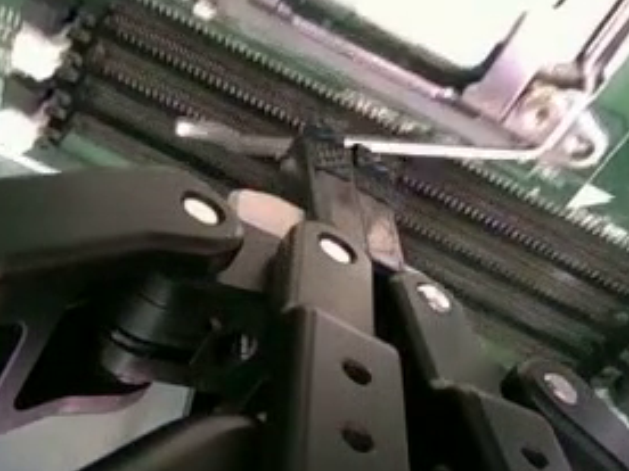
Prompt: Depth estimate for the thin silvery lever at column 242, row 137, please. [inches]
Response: Somewhere near 7.8 inches.

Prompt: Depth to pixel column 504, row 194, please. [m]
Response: Roughly 0.195 meters.

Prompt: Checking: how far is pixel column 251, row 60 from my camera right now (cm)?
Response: Roughly 18.8 centimeters.

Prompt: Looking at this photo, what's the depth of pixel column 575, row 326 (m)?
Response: Pixel column 575, row 326 sits about 0.210 meters away.

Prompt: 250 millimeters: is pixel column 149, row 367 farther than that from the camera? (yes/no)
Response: No.

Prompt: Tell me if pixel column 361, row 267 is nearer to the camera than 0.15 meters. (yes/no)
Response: Yes.

